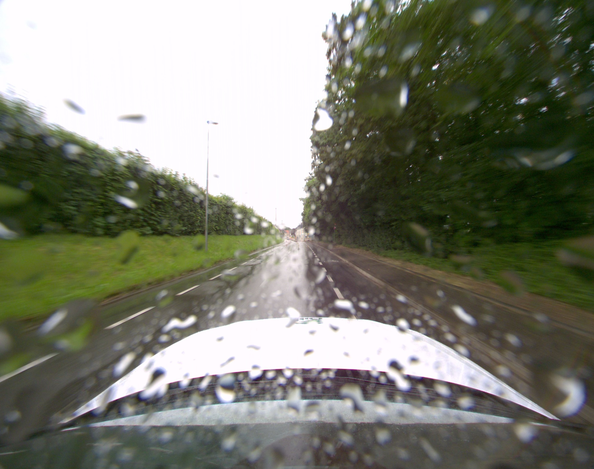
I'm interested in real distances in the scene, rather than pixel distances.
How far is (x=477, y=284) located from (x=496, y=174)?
109 inches

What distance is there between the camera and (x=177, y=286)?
822 centimetres

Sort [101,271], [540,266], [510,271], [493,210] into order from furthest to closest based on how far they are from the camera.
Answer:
[101,271]
[493,210]
[510,271]
[540,266]

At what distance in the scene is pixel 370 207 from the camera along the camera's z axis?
42.1ft

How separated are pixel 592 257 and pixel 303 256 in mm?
12697

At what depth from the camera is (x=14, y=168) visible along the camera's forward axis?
6123mm

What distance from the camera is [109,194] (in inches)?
357

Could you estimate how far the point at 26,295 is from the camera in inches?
175

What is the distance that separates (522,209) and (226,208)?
2187 centimetres

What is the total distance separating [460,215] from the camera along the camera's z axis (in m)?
6.08

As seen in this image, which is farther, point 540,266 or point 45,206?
point 45,206

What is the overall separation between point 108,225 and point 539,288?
13.9 meters

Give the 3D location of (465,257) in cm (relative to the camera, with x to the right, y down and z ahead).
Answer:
(506, 74, 685)

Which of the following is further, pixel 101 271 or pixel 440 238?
pixel 440 238

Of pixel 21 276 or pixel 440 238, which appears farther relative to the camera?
pixel 440 238

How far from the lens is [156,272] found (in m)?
7.51

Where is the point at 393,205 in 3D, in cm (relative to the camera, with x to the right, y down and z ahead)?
(416, -121, 1002)

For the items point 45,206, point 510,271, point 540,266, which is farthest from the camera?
point 45,206

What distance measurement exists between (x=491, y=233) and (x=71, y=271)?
11343 millimetres

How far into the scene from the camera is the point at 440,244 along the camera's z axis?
26.7 feet

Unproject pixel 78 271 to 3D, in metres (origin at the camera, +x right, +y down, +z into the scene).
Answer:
(-5.94, 1.02, 5.93)

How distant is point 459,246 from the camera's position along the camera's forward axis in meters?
7.57

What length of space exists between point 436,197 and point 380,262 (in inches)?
169
